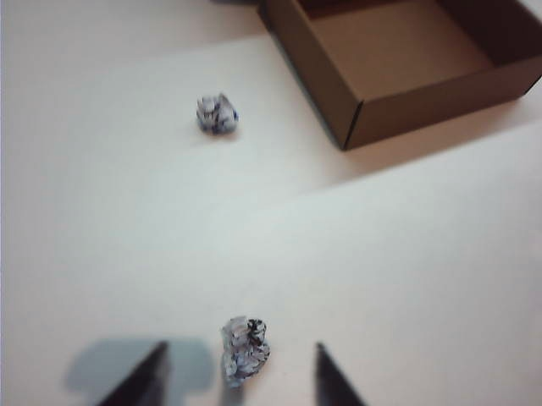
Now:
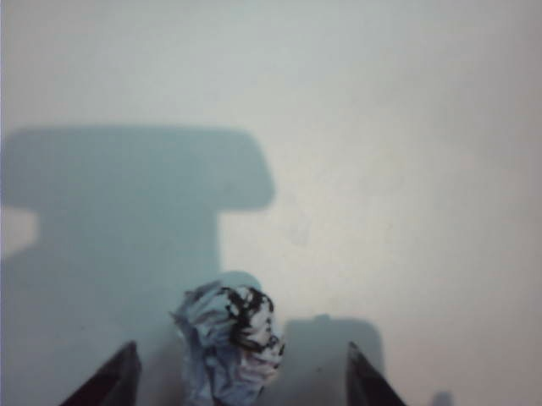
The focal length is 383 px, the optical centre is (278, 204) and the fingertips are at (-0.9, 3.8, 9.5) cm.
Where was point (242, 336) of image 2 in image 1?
[253, 335]
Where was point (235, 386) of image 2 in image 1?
[247, 363]
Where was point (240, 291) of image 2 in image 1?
[253, 318]
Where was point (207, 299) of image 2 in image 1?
[238, 321]
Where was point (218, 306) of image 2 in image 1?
[244, 323]
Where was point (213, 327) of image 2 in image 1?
[241, 334]
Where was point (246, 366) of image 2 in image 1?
[253, 353]
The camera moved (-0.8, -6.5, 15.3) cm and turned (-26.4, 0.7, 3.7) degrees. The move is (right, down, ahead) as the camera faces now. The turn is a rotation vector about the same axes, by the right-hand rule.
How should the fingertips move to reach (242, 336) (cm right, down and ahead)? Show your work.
Same point in image 1: (253, 335)
Lens distortion: small
Corrected for the turn = (253, 335) rotated by (26.4, -0.7, -3.7) degrees = (252, 155)
Parallax in y = 155 - 336 = -181 px
Pixels from centre = 155 - 204 = -49 px
Depth = (focal length × move down - pixels from centre × move ahead) / parallax = (383 × (-6.5) - (-49) × 15.3) / (-181) = (-2489.5 - (-749.7)) / (-181) = -1739.8 / (-181) = 9.6 cm
Right of the camera = (x - centre x) × depth / focal length = (242 - 278) × 9.6 / 383 = -0.9 cm
Down from the camera = (y - centre y) × depth / focal length = (336 - 204) × 9.6 / 383 = 3.3 cm
From the fingertips = (right, down, depth) - fingertips = (-0.9, 3.3, 9.6) - (-0.9, 3.8, 9.5) = (0.0, -0.5, 0.1) cm
Would the fingertips close on that exact spot? yes
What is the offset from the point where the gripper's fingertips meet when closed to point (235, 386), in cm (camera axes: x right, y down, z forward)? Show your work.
Same point in image 1: (247, 363)
Lens distortion: small
Corrected for the turn = (247, 363) rotated by (26.4, -0.7, -3.7) degrees = (249, 180)
Parallax in y = 180 - 386 = -206 px
Pixels from centre = 180 - 204 = -24 px
Depth = (focal length × move down - pixels from centre × move ahead) / parallax = (383 × (-6.5) - (-24) × 15.3) / (-206) = (-2489.5 - (-367.2)) / (-206) = -2122.3 / (-206) = 10.3 cm
Right of the camera = (x - centre x) × depth / focal length = (235 - 278) × 10.3 / 383 = -1.2 cm
Down from the camera = (y - centre y) × depth / focal length = (386 - 204) × 10.3 / 383 = 4.9 cm
From the fingertips = (right, down, depth) - fingertips = (-1.2, 4.9, 10.3) - (-0.9, 3.8, 9.5) = (-0.3, 1.1, 0.8) cm
Would the fingertips close on that exact spot? maybe
